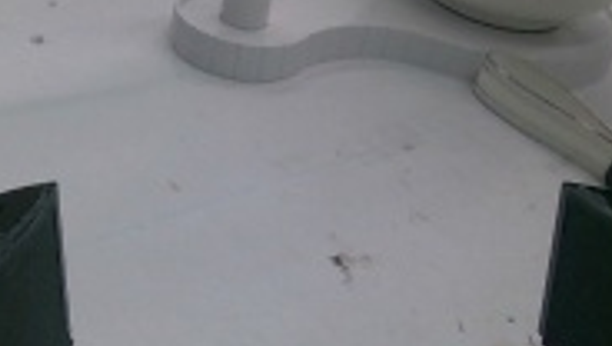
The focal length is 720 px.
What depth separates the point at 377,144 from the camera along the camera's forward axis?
0.28m

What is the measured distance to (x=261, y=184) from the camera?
24.1 centimetres

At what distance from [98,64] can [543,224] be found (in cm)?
17.5

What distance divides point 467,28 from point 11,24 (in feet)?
0.67

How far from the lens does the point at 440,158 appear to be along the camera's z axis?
10.96 inches

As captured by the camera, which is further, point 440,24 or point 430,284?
point 440,24

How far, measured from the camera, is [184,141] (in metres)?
0.25

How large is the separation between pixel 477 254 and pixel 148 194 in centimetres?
10.7

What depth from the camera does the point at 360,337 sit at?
0.20 meters

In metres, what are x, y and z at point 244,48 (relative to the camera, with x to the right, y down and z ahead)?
(-0.025, -0.049, 0.287)

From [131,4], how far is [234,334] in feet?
0.64

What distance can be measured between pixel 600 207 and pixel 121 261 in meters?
0.14

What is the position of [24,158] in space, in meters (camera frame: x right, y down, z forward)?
(-0.089, -0.005, 0.224)

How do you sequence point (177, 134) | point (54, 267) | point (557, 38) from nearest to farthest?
point (54, 267), point (177, 134), point (557, 38)

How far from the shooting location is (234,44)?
28.7 centimetres

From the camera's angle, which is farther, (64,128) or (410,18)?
(410,18)

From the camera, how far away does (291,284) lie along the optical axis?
205mm

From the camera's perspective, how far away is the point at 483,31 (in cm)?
34.8

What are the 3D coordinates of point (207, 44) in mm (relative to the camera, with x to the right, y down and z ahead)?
(-39, -50, 288)

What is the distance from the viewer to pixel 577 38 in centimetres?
37.3

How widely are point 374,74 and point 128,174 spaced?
5.28 inches

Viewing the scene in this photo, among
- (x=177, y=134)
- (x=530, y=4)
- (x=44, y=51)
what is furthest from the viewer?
(x=530, y=4)

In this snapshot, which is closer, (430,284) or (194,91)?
(430,284)
